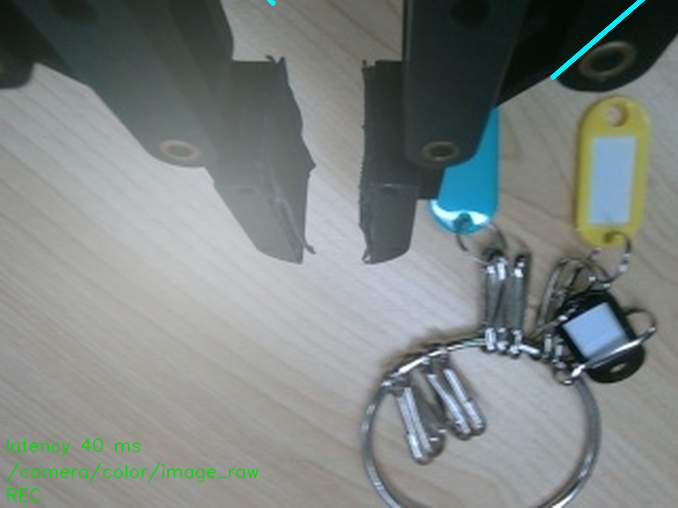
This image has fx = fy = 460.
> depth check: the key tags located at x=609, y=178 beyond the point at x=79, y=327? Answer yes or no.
No
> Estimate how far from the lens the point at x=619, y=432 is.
Close to 16.3 cm.
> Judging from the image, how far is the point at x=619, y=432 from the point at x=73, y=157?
Approximately 21.4 cm.
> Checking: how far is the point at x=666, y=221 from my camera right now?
Roughly 14.3 cm.
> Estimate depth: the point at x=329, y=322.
The camera is 16.1 cm from the point at x=329, y=322.
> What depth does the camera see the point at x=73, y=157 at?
Looks like 15.4 cm.
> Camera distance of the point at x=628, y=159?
The camera is 13.7 cm from the point at x=628, y=159.
